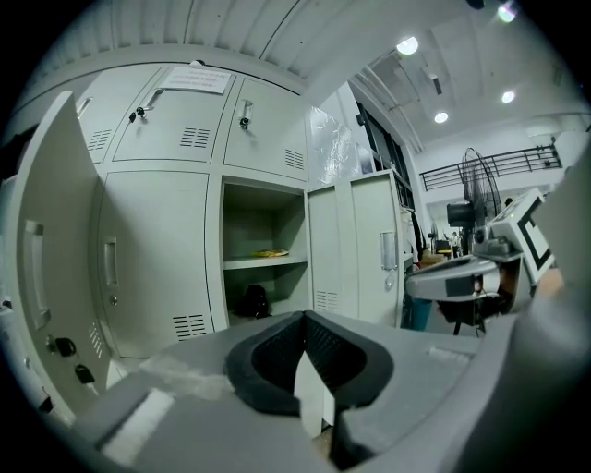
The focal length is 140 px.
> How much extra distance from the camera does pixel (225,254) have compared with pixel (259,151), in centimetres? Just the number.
28.6
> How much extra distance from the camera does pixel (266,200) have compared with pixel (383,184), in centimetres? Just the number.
20.3
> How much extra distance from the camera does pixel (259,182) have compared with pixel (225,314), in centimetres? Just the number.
7.2
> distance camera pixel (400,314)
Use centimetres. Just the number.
27.0
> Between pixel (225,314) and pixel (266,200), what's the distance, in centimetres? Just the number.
39.6
